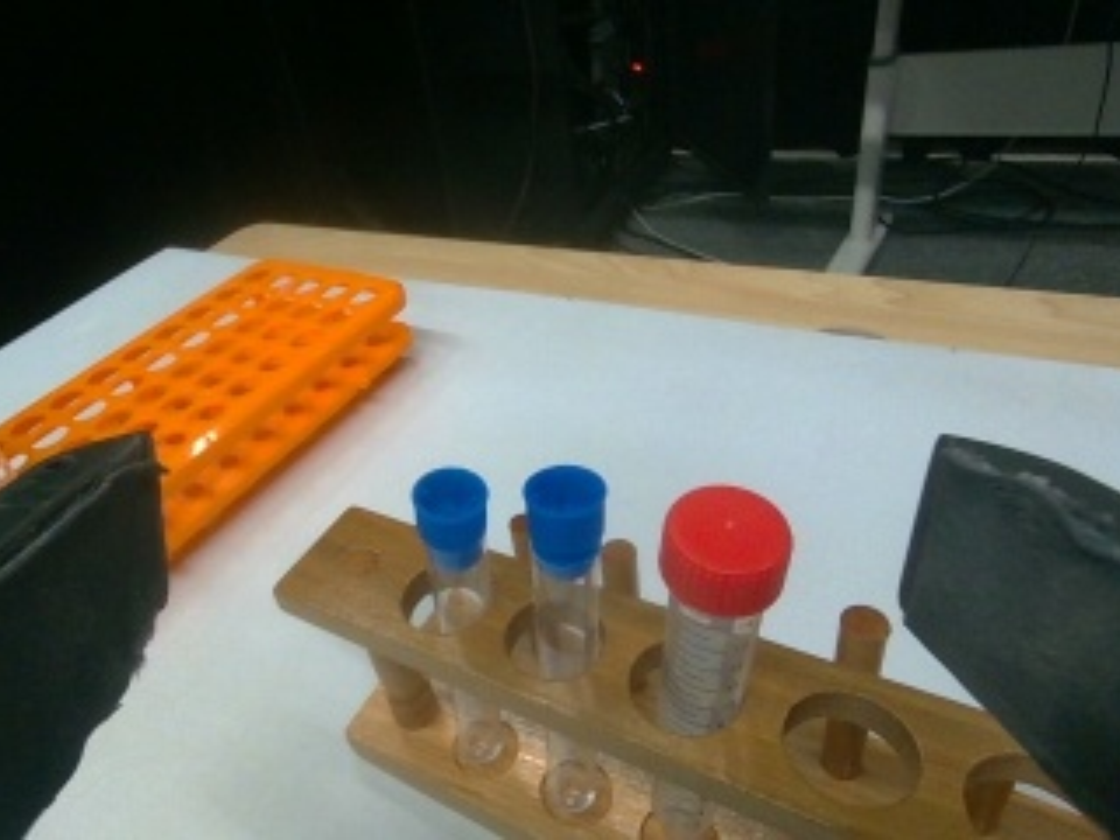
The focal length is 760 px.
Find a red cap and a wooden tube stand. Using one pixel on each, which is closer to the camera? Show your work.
Red cap: at (726, 533), depth ≈ 12.5 cm
Wooden tube stand: at (355, 586), depth ≈ 19.5 cm
Compare the depths: 12.5 < 19.5
Answer: red cap
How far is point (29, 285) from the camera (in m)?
1.212
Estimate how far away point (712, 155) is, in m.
1.832
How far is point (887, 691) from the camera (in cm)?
14.6
